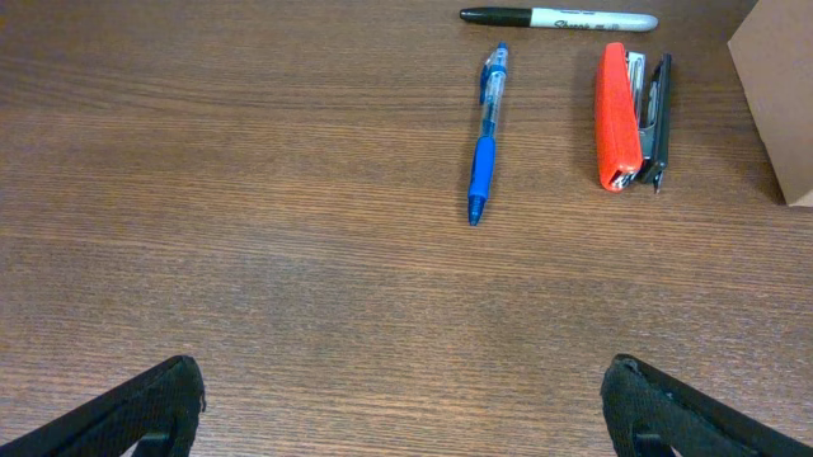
(1) In the robot's wrist image, does the tool tip move up or down to aim at the blue pen located at (492, 76)?
Solution: Up in the wrist-cam view.
(2) Give the along-axis distance from the fingertip plane to the orange stapler located at (630, 135). Roughly is fine.
Solution: Something like 15 cm.
(3) Identify whether the end effector should move up or down in the wrist image to point at the orange stapler located at (630, 135).
Solution: Head up to aim at the orange stapler located at (630, 135).
(4) In which direction and by how much should the end effector translate sideways to align with the blue pen located at (492, 76)? Roughly is fine.
Solution: It comes to 6 cm to the right.
(5) How far does the arm still need to advance before the fingertips are even with the blue pen located at (492, 76)? Roughly is fine.
Solution: 21 cm from the fingertips.
(6) If I wanted my jaws lined up with the orange stapler located at (630, 135), how far would I slide sideways? Roughly is fine.
Solution: It's 12 cm to the right.
